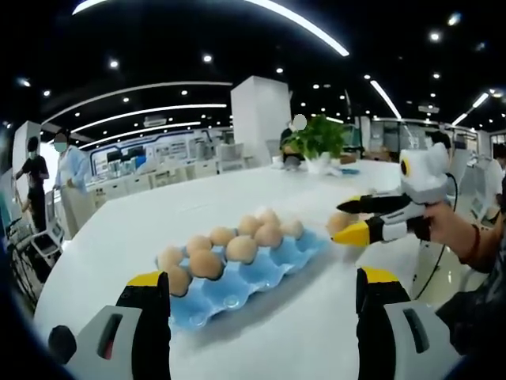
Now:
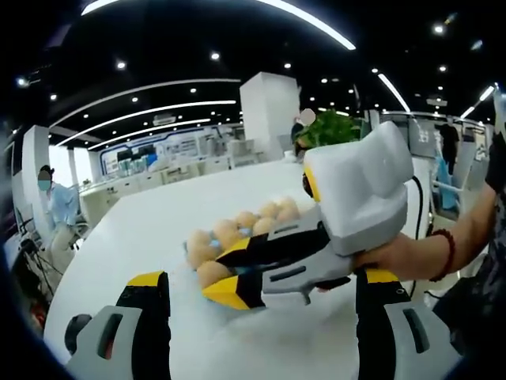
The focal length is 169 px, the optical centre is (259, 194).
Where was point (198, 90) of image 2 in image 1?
[189, 92]
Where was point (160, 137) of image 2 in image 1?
[150, 139]
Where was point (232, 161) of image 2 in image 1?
[220, 165]
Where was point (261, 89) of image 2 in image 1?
[252, 93]
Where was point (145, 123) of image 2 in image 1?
[136, 124]
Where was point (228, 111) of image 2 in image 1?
[219, 114]
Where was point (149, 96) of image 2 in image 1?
[141, 97]
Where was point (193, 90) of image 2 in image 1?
[184, 92]
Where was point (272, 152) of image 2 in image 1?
[260, 157]
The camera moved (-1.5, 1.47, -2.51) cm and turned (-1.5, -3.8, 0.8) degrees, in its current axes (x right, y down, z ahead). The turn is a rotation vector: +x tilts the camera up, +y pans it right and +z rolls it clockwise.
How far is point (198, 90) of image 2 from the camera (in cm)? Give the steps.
Match in image 1: (189, 92)
Lens distortion: too large to triangulate
Depth by eye ~ 406.6 cm
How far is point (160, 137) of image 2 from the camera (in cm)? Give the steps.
Match in image 1: (150, 139)
Lens distortion: too large to triangulate
Depth by eye ~ 538.6 cm
